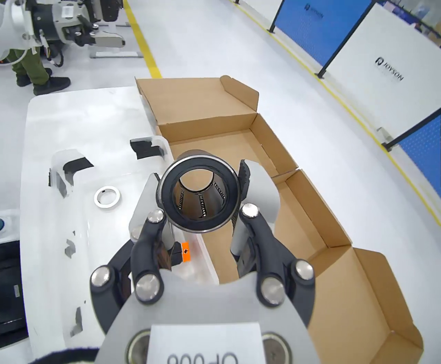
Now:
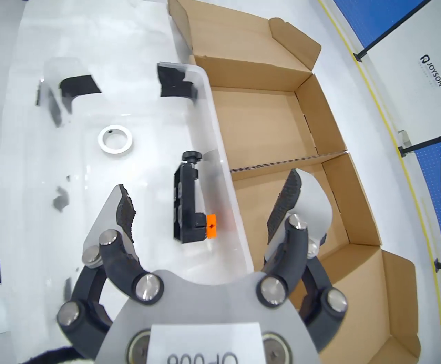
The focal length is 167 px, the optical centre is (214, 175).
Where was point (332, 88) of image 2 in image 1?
[302, 108]
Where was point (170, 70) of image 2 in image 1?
[140, 142]
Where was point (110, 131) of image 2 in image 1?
[103, 191]
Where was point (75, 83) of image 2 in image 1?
[74, 164]
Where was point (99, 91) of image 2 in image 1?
[92, 165]
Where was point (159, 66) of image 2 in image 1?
[131, 142]
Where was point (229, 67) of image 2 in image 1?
[188, 125]
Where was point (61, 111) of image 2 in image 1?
[66, 185]
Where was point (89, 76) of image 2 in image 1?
[84, 157]
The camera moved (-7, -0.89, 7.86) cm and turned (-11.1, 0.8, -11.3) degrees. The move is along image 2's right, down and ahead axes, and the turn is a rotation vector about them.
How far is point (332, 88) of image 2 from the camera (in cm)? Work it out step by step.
Same point in image 1: (302, 108)
Lens distortion: too large to triangulate
Estimated depth ≈ 163.3 cm
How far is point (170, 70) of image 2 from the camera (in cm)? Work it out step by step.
Same point in image 1: (140, 142)
Lens distortion: small
With the camera's turn undone = (140, 142) rotated by (11.1, -0.8, 11.3) degrees = (144, 91)
Parallax in x = 144 - 170 = -26 px
Pixels from centre = 144 - 214 = -70 px
Depth = (focal length · move right - pixels from centre · move ahead) / parallax = (167 · (-7) - (-70) · 7.86) / (-26) = (-1169 - (-550.2)) / (-26) = -618.8 / (-26) = 23.8 cm
